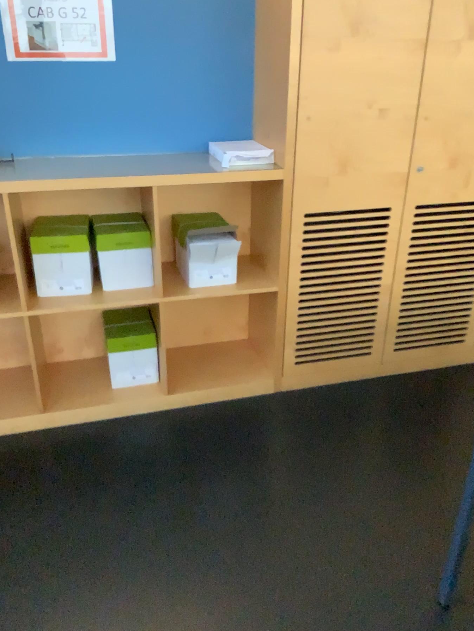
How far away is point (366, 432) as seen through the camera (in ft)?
8.10

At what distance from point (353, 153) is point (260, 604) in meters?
1.73

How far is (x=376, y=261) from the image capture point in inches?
103

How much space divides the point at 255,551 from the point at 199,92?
190 cm

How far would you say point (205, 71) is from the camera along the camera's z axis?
2.48m

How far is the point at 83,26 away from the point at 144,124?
441mm

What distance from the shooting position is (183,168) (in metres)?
2.49

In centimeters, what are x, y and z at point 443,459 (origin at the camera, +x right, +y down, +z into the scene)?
(84, 59, 232)

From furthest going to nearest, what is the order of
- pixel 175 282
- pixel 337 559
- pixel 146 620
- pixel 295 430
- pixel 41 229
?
pixel 175 282 > pixel 295 430 > pixel 41 229 > pixel 337 559 > pixel 146 620

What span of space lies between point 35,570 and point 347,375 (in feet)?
5.42

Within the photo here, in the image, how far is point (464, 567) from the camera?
1.85 metres

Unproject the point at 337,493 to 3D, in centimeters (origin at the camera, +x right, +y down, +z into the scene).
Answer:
(38, 67, 213)

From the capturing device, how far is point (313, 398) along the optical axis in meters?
2.71

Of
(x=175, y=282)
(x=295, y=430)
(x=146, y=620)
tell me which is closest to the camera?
(x=146, y=620)

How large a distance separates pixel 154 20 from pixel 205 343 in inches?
60.5

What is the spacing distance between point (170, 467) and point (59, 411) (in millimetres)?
604

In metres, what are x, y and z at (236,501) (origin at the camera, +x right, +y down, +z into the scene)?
(0.00, 0.69, 2.10)

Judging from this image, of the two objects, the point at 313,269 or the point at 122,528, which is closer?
the point at 122,528

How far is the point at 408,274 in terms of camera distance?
2708 millimetres

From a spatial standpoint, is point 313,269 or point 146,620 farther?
point 313,269

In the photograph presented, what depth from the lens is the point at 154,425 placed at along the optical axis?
2508 mm

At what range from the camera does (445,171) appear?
2517 mm

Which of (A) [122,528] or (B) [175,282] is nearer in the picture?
(A) [122,528]
